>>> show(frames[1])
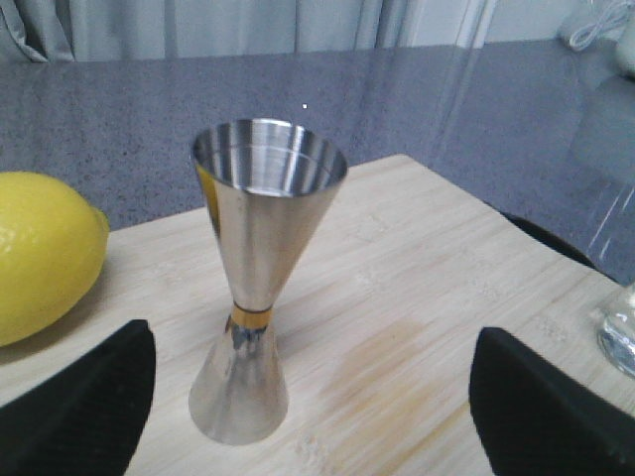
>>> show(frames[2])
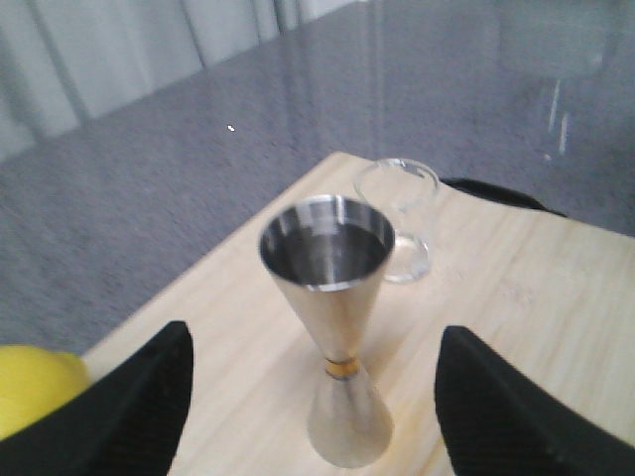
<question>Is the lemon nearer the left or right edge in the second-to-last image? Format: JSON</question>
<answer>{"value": "left"}</answer>
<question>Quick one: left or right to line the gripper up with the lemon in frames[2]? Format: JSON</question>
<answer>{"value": "left"}</answer>
